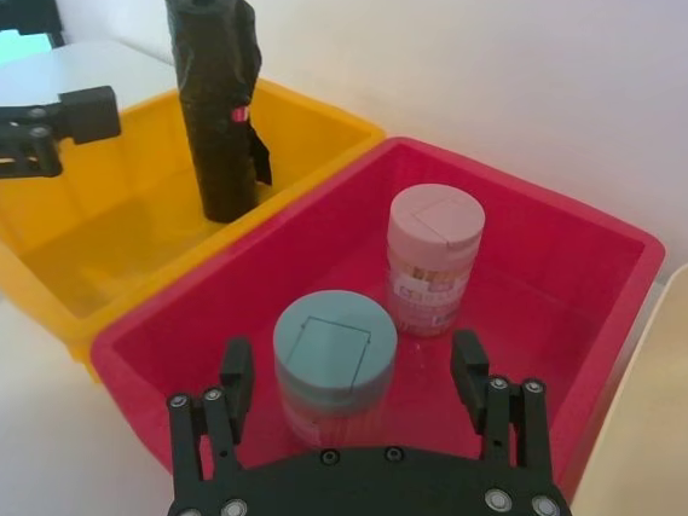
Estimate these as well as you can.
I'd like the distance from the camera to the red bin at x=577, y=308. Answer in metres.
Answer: 0.300m.
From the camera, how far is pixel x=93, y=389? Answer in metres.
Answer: 0.260m.
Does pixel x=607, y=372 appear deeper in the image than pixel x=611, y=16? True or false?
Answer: False.
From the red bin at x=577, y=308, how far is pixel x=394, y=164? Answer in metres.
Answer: 0.150m.
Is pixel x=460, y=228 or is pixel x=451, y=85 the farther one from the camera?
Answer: Pixel x=451, y=85.
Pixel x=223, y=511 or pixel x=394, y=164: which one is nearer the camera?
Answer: Pixel x=223, y=511.
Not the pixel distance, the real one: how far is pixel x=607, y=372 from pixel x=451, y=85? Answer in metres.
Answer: 0.248m.
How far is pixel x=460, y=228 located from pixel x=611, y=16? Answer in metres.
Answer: 0.163m.
